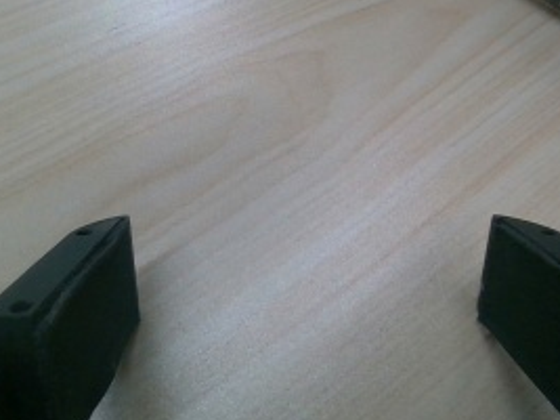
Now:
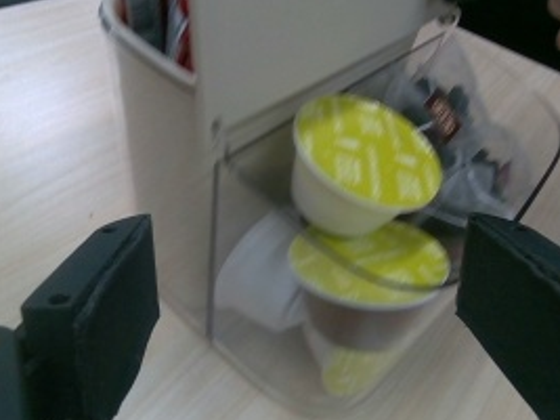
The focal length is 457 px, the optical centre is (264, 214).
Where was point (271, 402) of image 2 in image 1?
out of view
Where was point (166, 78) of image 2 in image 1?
out of view
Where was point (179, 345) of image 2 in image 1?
[499, 14]
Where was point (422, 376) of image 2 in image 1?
out of view
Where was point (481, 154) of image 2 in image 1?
out of view
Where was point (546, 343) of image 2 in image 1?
on the gripper
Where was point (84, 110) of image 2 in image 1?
out of view
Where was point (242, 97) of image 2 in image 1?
out of view
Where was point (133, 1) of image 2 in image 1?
out of view
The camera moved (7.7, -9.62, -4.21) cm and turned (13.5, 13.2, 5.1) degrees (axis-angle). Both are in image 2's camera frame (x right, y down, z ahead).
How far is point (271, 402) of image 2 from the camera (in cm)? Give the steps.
Same point in image 1: out of view, so can't triangulate
Depth by eye ~ 20.6 cm
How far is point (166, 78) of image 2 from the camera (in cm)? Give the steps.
Same point in image 1: out of view, so can't triangulate
Depth by eye ~ 13.7 cm
